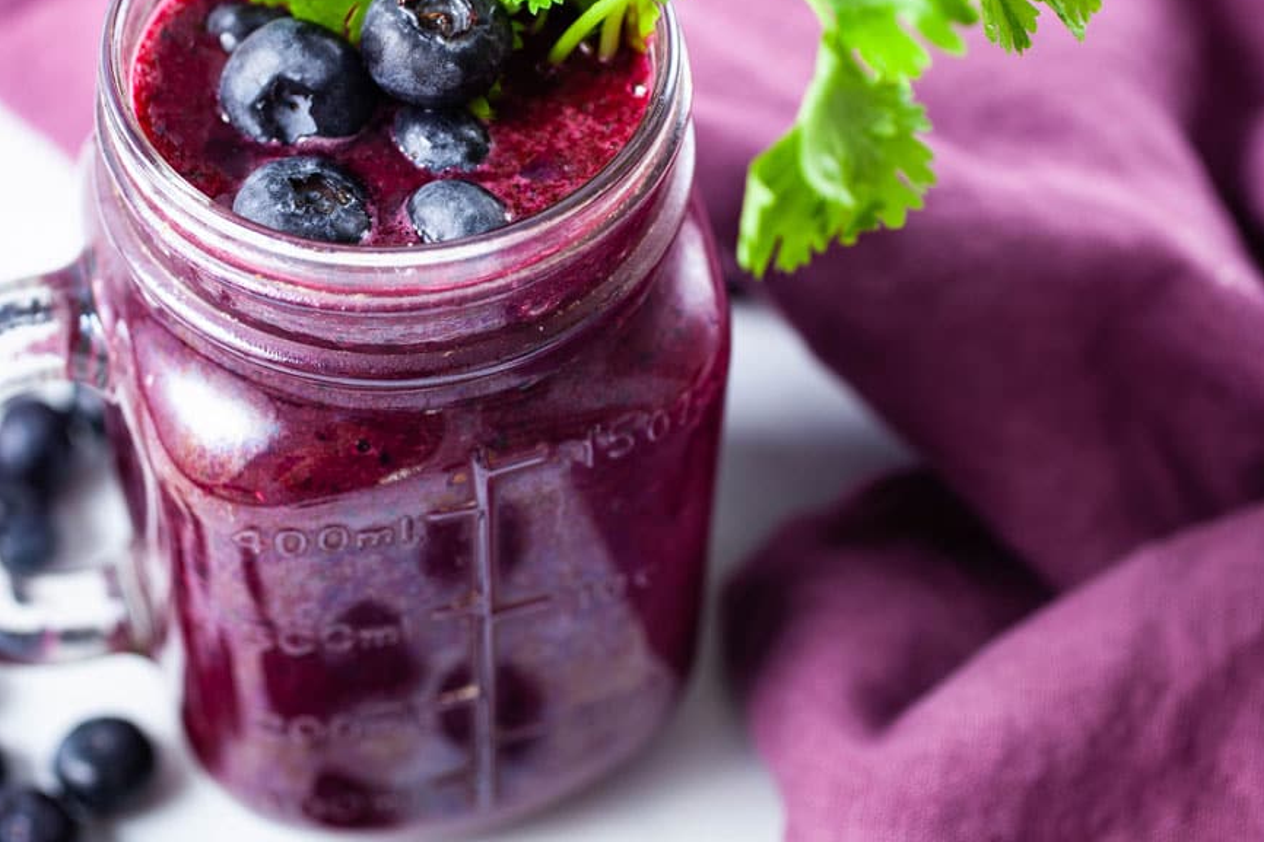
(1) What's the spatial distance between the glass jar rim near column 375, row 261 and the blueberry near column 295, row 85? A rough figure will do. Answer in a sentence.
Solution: The 3D distance between the glass jar rim near column 375, row 261 and the blueberry near column 295, row 85 comes to 3 cm.
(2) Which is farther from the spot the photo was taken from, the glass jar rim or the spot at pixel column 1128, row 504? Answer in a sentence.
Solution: Ranking the glass jar rim and the spot at pixel column 1128, row 504 by depth, the farther comes out as the spot at pixel column 1128, row 504.
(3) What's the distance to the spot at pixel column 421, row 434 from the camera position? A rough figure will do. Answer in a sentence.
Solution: The depth of the spot at pixel column 421, row 434 is 38 cm.
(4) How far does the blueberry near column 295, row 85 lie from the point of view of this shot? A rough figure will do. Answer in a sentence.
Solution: Relative to the camera, the blueberry near column 295, row 85 sits at a depth of 37 cm.
